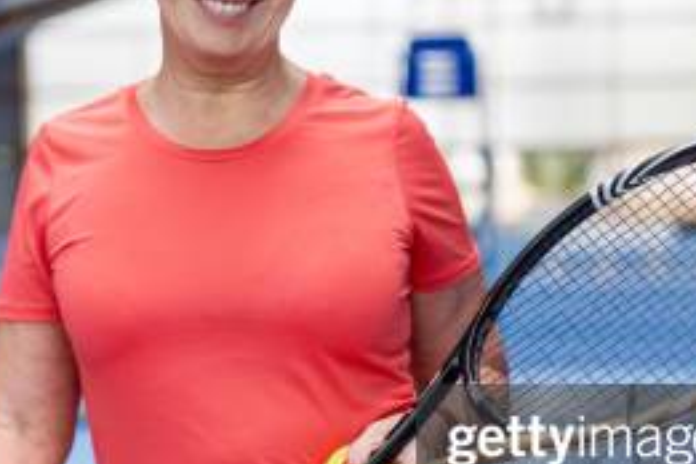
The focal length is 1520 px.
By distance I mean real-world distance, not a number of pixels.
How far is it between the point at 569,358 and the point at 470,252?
1.04ft

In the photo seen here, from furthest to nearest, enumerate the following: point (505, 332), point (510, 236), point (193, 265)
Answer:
1. point (510, 236)
2. point (505, 332)
3. point (193, 265)

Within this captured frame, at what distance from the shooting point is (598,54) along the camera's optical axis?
24.2 meters

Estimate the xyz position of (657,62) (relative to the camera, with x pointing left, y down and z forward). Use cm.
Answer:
(-485, -265, 2428)

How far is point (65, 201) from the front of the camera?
4.16 ft

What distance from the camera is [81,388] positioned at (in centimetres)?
135

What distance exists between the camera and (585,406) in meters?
1.42

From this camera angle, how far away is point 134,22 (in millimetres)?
24574

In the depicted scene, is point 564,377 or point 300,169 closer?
point 300,169

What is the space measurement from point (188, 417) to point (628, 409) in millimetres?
401

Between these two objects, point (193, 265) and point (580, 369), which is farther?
point (580, 369)

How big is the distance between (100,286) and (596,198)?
1.72 feet

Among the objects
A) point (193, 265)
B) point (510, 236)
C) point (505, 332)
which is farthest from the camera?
point (510, 236)

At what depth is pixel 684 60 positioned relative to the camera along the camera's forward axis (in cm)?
2420

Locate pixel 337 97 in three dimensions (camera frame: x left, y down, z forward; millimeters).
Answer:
(9, -115, 1311)

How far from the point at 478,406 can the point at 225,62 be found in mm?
375

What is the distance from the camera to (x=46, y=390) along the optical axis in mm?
1345

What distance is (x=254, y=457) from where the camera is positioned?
1241 mm

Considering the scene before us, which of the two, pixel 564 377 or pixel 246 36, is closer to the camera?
pixel 246 36

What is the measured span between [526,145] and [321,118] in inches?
924

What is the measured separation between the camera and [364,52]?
24.4 meters

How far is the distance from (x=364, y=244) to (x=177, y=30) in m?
0.23

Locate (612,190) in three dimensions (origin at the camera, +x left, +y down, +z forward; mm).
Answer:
(-255, -40, 1489)
